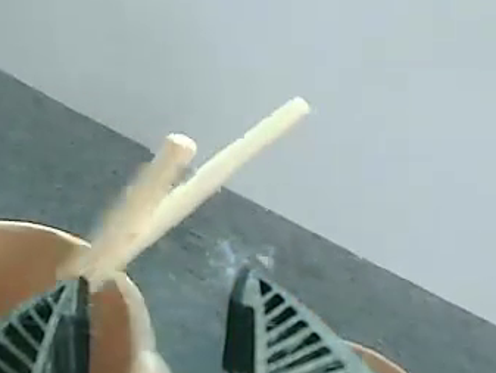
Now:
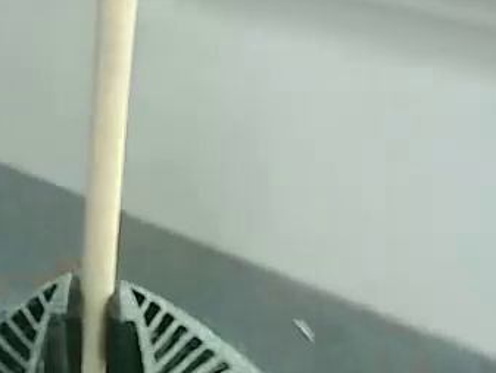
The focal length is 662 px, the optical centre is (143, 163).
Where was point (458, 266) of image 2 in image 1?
[445, 225]
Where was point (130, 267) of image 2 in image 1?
[82, 182]
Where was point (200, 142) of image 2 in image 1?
[182, 50]
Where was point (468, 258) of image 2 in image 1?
[459, 218]
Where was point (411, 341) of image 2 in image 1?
[381, 299]
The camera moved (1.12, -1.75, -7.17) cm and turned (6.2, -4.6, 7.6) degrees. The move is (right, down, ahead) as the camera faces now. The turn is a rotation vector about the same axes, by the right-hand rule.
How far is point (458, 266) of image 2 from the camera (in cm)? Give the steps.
In image 1: (445, 225)
Lens distortion: small
Without the rotation = (445, 225) rotated by (-6.2, 4.6, -7.6) degrees = (527, 256)
Disparity in x = 527 − 458 = 69 px
Pixels from centre = 527 − 143 = 384 px
Depth = (focal length × move right − pixels from centre × move ahead) / disparity = (662 × 1.12 − 384 × (-7.17)) / 69 = (741.44 − (-2753.28)) / 69 = 3494.72 / 69 = 50.6 cm
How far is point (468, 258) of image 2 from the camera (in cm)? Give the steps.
In image 1: (459, 218)
Lens distortion: small
Without the rotation = (459, 218) rotated by (-6.2, 4.6, -7.6) degrees = (541, 246)
Disparity in x = 541 − 468 = 73 px
Pixels from centre = 541 − 143 = 398 px
Depth = (focal length × move right − pixels from centre × move ahead) / disparity = (662 × 1.12 − 398 × (-7.17)) / 73 = (741.44 − (-2853.66)) / 73 = 3595.1 / 73 = 49.2 cm
